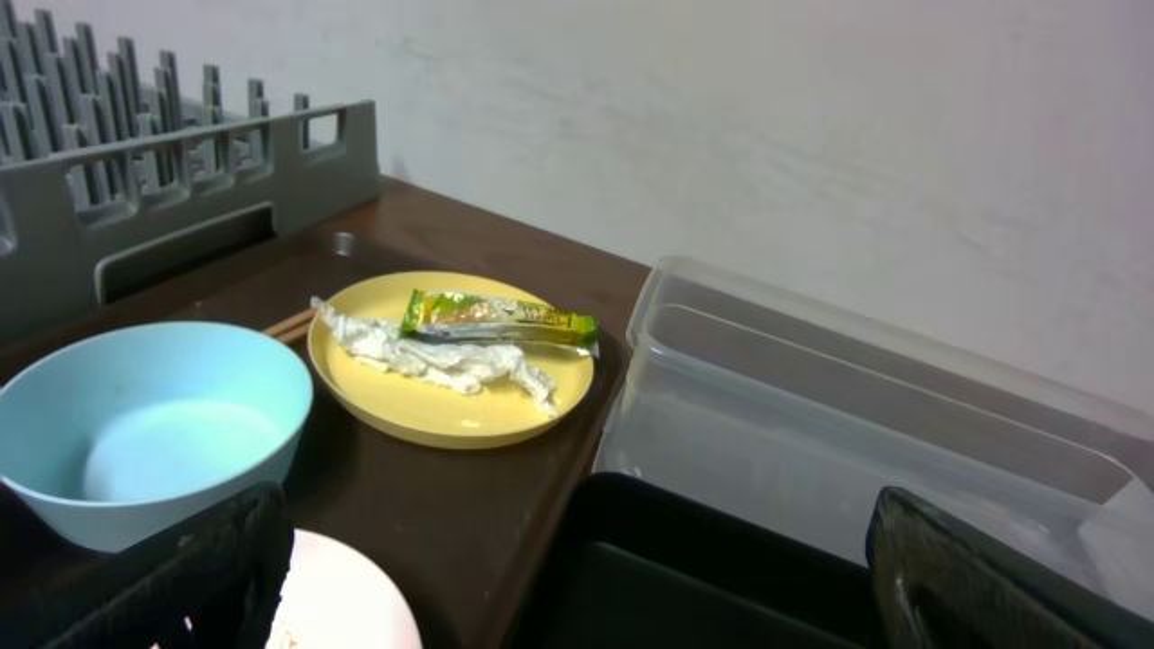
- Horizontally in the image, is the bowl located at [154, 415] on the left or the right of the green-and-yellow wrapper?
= left
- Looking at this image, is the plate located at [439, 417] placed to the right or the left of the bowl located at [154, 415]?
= right
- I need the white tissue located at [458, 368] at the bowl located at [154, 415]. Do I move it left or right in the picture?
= left
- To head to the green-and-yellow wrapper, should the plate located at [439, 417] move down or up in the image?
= up
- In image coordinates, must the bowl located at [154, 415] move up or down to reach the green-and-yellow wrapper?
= up
